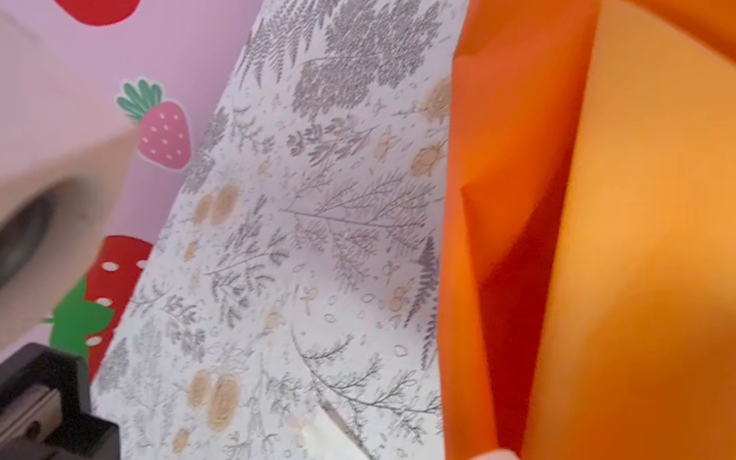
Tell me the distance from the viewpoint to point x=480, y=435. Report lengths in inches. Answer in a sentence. The estimated depth of point x=480, y=435 from the camera is 6.1 inches.
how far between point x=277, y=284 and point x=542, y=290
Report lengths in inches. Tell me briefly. Straight-line distance, point x=277, y=284 to point x=542, y=290: 10.3 inches.
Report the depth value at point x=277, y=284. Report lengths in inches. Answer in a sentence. Along the camera's viewing axis, point x=277, y=284 is 16.2 inches out.
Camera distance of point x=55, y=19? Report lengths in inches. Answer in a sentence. Point x=55, y=19 appears at a camera distance of 23.1 inches.
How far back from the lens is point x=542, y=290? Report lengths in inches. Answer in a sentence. The camera's distance to point x=542, y=290 comes out to 7.0 inches.
